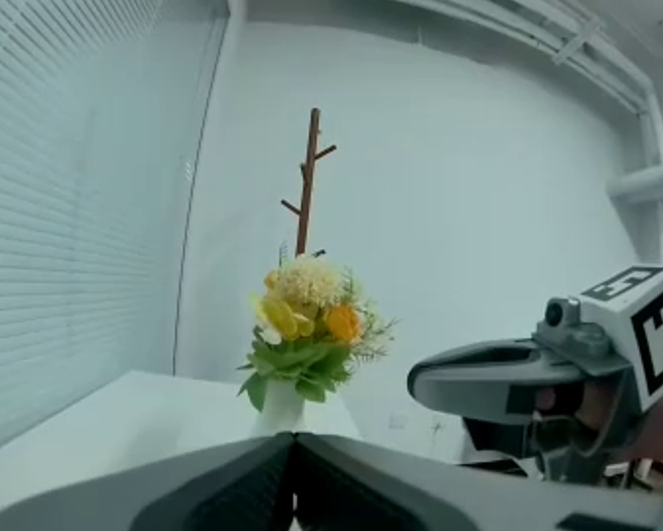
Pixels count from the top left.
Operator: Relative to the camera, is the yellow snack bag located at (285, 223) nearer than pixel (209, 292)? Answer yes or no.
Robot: I can't find the yellow snack bag in this picture.
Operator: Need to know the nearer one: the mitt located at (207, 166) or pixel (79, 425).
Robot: This image doesn't seem to have a mitt in it.
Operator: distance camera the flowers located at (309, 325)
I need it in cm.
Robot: 26.2 centimetres
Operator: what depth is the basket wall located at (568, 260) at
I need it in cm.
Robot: I can't find the basket wall in this picture.
